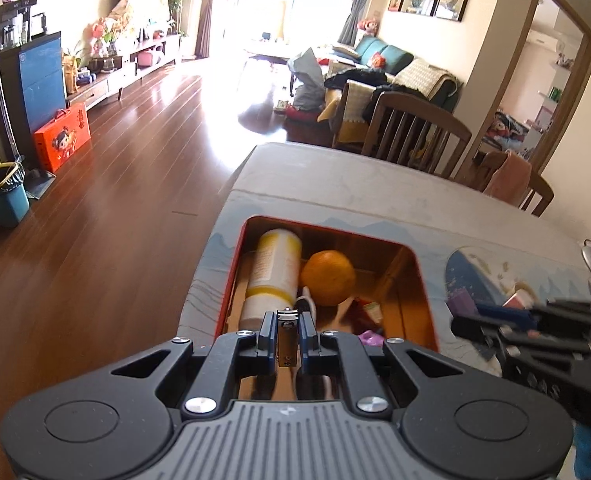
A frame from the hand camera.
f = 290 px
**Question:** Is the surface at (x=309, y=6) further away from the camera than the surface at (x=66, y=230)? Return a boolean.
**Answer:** True

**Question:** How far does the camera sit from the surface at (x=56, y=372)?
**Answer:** It's 0.72 metres away.

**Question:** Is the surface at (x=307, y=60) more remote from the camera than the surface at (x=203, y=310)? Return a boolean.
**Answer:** True

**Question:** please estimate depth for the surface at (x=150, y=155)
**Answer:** Roughly 1.73 metres.

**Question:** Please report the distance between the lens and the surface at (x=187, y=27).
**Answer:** Roughly 3.25 metres from the viewpoint.

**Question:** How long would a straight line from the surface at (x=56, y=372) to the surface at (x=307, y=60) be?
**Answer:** ~2.55 metres

